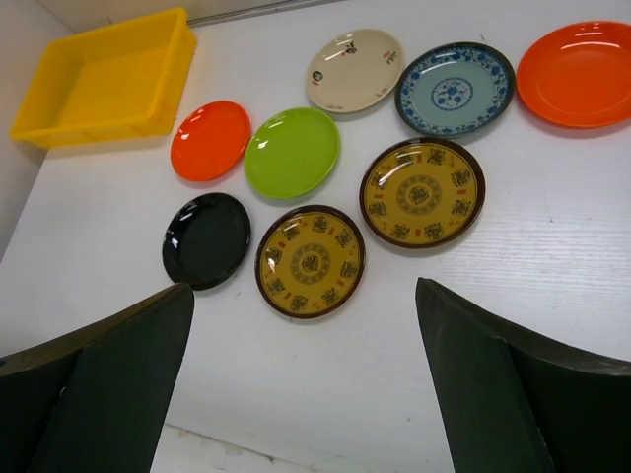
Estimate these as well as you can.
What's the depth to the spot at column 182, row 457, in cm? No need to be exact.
48
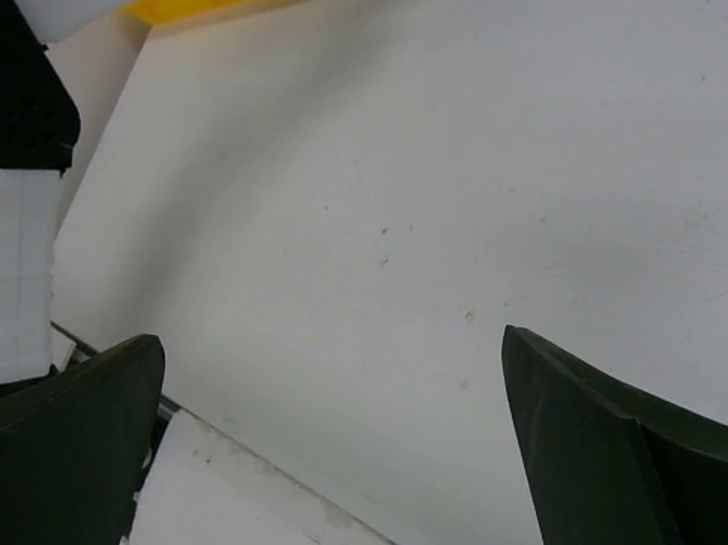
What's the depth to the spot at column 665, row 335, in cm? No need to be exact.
34
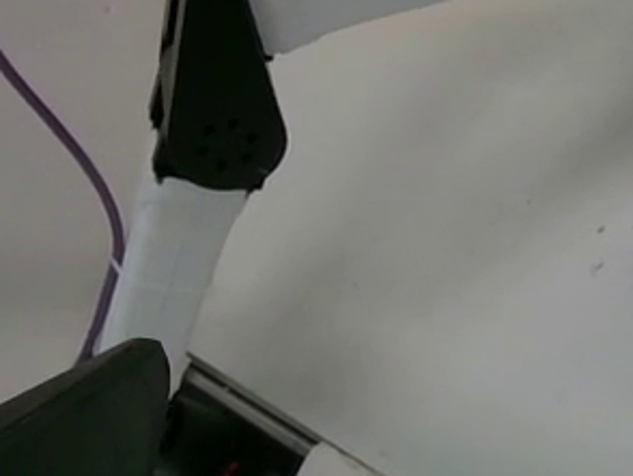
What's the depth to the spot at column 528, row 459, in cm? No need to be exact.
50
